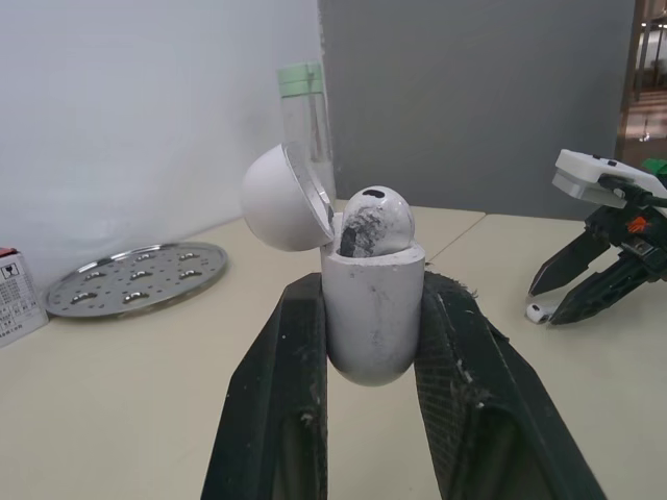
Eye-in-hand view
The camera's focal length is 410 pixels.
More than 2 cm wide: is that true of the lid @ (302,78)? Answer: yep
